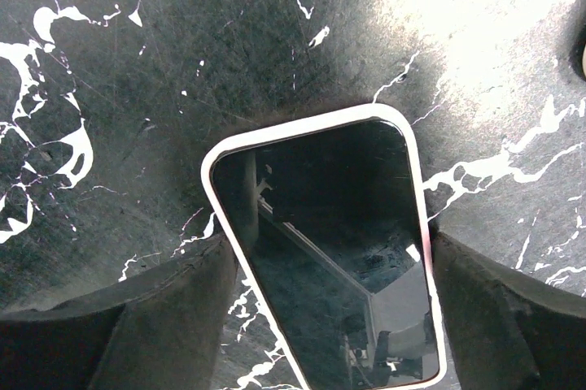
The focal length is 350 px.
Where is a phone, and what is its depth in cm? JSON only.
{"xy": [312, 179], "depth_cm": 12.7}
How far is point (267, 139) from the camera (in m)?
0.122
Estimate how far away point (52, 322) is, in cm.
5.3
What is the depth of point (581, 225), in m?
0.147
